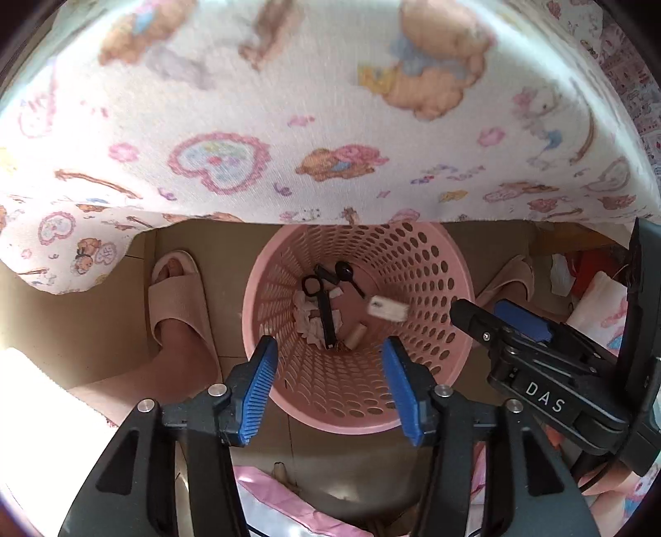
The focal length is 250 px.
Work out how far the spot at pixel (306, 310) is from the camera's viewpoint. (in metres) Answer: Around 0.431 m.
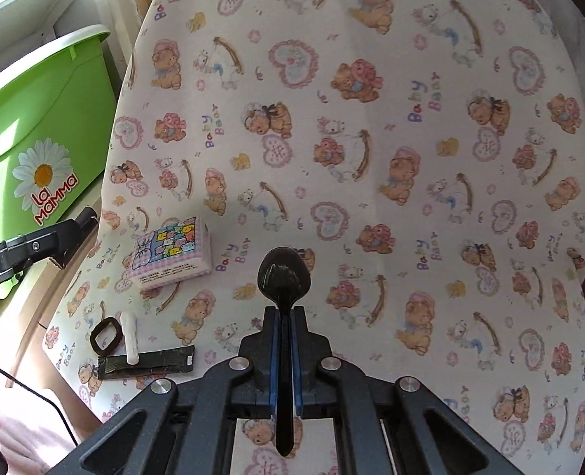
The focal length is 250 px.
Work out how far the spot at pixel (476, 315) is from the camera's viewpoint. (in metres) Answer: Around 0.149 m.
